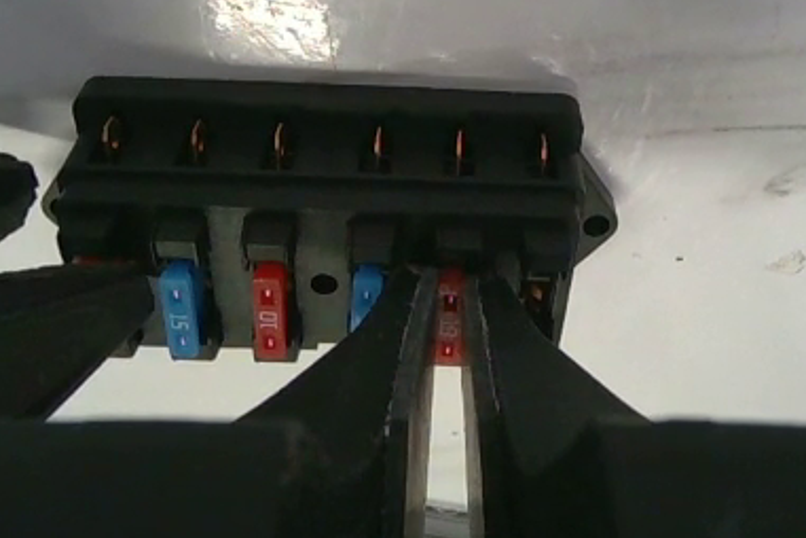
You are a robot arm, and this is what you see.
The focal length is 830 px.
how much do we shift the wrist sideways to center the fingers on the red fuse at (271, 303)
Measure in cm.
2.8 centimetres to the left

